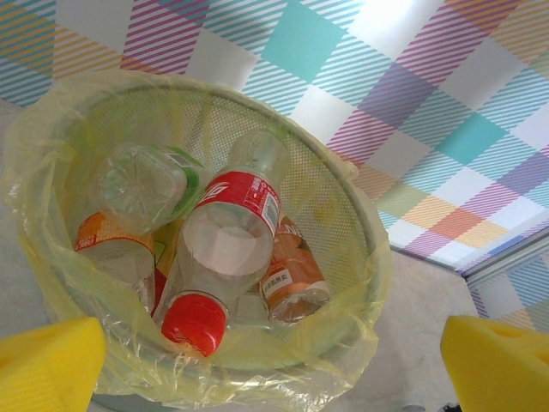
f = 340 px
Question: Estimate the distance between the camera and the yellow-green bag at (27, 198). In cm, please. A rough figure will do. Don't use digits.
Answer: Seventeen centimetres

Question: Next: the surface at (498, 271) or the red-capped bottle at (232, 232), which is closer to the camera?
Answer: The red-capped bottle at (232, 232)

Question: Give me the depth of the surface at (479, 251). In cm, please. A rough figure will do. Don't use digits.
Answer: Eighty-five centimetres

